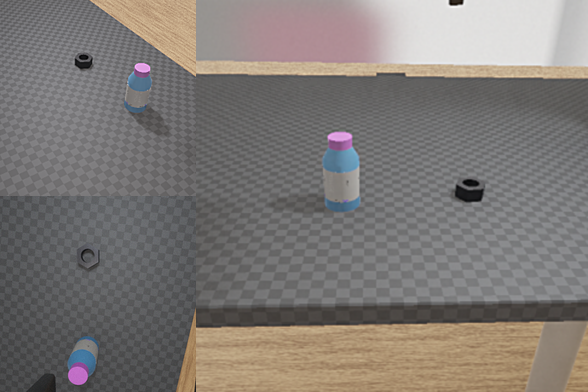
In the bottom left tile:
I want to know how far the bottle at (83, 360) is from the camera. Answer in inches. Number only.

11.5

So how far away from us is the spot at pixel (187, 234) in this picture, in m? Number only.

0.324

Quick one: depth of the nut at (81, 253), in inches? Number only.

12.9

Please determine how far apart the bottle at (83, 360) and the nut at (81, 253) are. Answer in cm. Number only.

18.2

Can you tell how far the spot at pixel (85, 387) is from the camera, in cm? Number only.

38.9

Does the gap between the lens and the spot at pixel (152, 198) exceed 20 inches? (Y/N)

N

